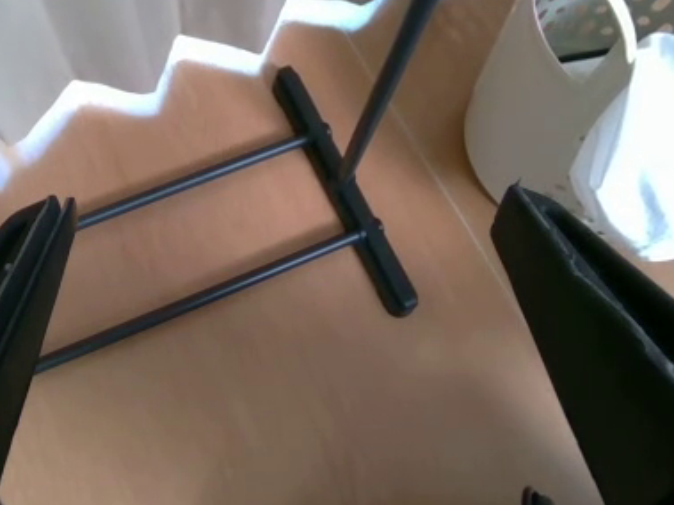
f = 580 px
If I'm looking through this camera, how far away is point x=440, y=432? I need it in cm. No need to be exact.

77

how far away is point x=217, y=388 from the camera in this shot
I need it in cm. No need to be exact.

74

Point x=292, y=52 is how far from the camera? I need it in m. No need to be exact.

0.94

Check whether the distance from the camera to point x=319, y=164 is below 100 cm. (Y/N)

Y.

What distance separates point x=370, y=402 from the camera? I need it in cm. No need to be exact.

77

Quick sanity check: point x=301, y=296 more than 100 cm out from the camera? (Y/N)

N.

